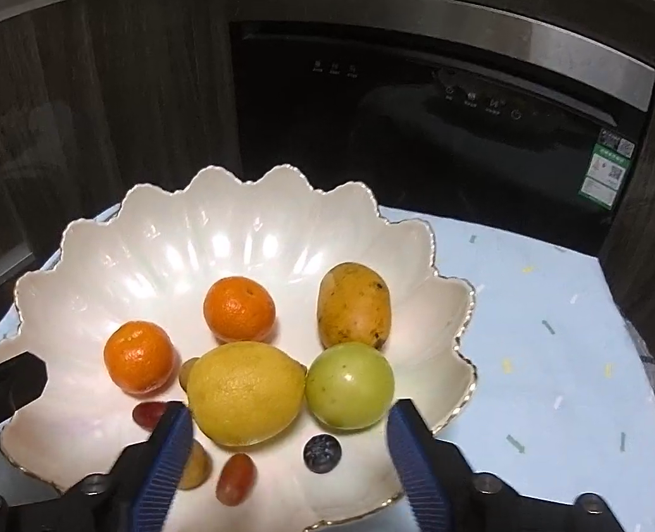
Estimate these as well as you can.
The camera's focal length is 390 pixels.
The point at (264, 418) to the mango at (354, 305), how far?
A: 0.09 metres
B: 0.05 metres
A
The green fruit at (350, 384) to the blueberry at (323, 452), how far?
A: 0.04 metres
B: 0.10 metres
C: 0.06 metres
A
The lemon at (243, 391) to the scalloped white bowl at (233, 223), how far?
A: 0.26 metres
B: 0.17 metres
B
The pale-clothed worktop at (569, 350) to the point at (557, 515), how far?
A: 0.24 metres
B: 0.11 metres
A
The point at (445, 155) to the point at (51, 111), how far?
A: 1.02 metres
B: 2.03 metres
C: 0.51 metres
C
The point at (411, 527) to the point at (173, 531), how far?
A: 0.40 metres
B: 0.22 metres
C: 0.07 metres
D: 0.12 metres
D
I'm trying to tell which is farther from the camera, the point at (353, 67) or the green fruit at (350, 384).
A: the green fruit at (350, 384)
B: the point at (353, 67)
B
